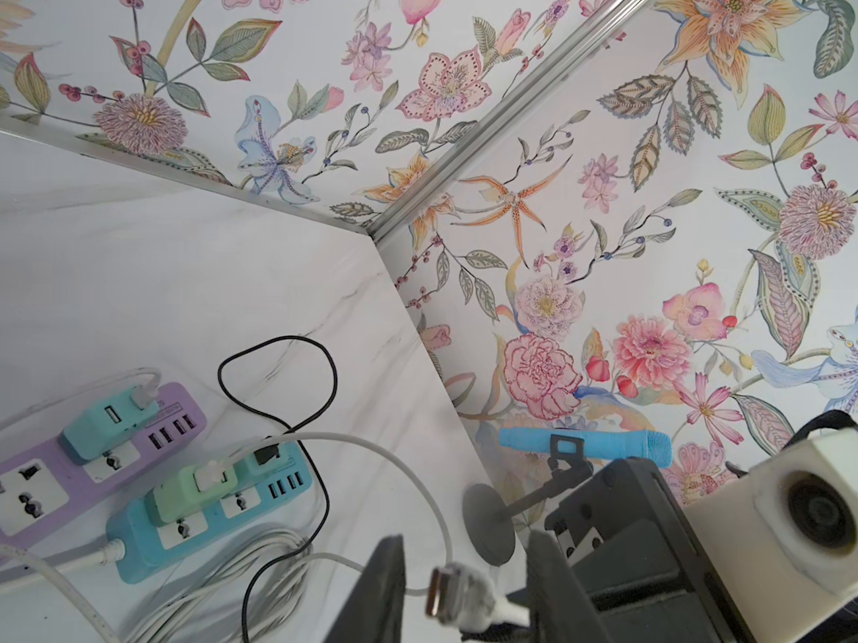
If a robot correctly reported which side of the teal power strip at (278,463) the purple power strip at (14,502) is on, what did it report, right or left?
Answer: left
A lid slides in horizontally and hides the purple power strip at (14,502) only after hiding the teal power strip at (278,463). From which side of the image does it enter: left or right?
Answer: right
